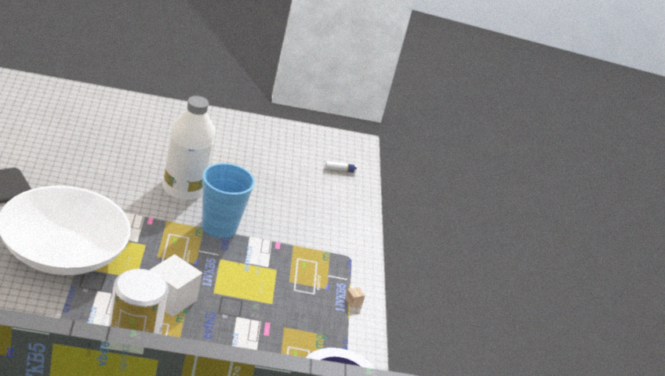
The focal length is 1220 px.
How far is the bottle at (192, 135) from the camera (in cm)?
188.9
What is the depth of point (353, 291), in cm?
171.3
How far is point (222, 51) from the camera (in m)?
3.871
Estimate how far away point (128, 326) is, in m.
1.471
